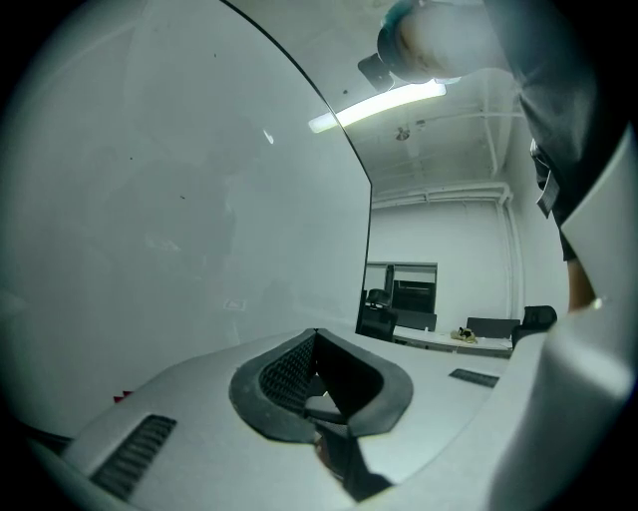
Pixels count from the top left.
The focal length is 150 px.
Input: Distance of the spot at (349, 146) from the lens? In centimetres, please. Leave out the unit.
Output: 50.4
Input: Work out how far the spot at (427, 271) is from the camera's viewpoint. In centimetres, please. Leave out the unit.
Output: 190.2
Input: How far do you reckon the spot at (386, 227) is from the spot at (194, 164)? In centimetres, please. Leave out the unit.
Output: 268.9
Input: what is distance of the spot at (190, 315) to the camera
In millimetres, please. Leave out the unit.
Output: 139
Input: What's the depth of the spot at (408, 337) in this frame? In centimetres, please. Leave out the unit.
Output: 129.8
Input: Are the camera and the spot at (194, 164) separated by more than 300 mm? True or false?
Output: false
